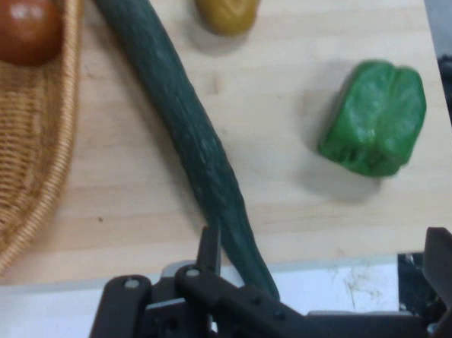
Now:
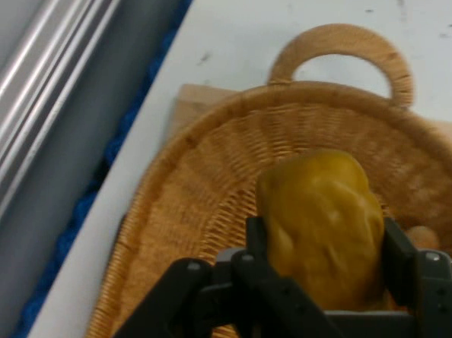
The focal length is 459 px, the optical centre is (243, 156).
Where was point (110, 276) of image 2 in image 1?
out of view
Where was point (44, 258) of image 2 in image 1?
out of view
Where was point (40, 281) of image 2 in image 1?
out of view
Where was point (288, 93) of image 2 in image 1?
out of view
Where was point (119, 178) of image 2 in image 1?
out of view
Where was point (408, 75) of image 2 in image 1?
out of view
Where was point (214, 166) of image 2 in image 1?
out of view
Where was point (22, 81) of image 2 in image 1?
out of view
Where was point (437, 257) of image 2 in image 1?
on the gripper
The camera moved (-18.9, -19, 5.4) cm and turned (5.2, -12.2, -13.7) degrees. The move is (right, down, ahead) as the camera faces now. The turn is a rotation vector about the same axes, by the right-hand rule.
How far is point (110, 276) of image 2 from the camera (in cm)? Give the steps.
In image 1: out of view, so can't triangulate
Depth ~ 32.1 cm
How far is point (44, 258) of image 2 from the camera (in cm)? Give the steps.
In image 1: out of view, so can't triangulate
Depth ~ 65.1 cm
